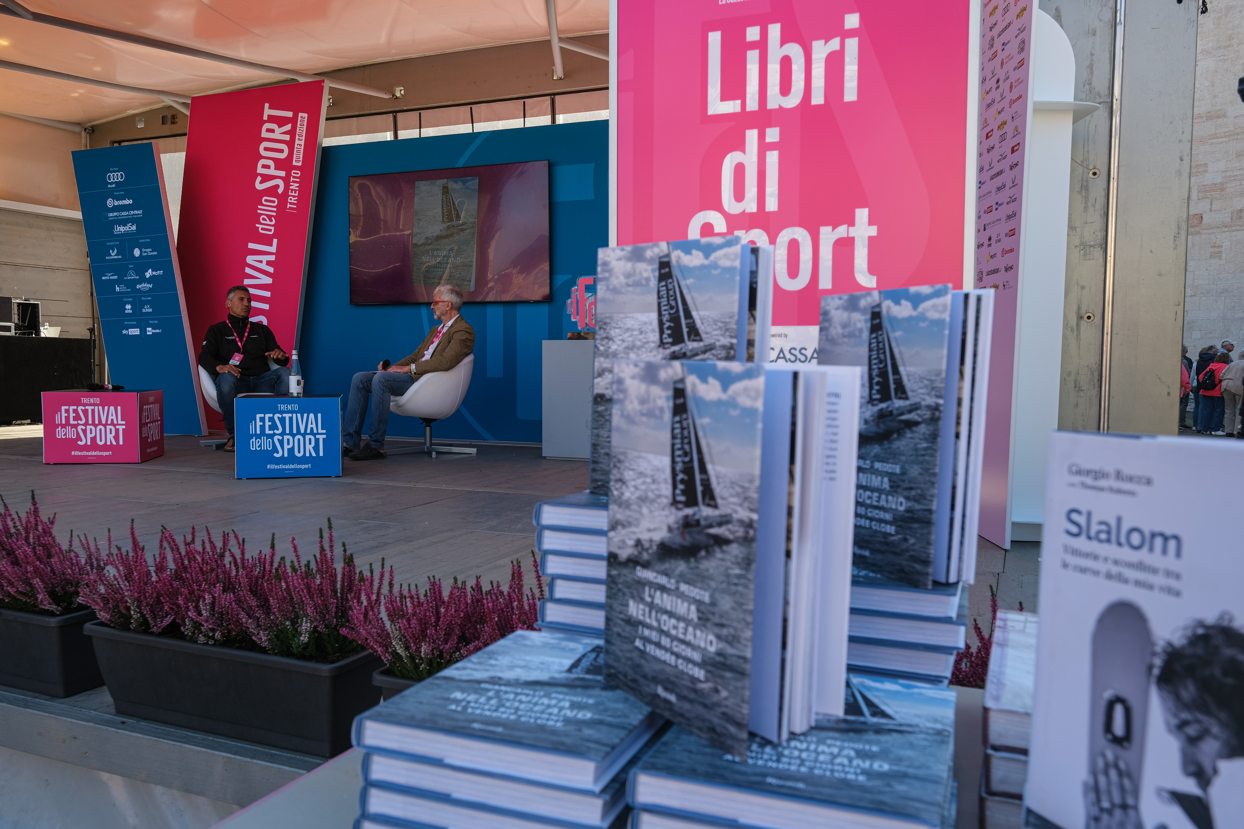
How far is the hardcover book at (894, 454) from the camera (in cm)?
78.5
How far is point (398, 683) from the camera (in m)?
1.209
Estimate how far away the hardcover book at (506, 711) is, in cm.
62.0
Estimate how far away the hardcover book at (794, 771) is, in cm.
54.5
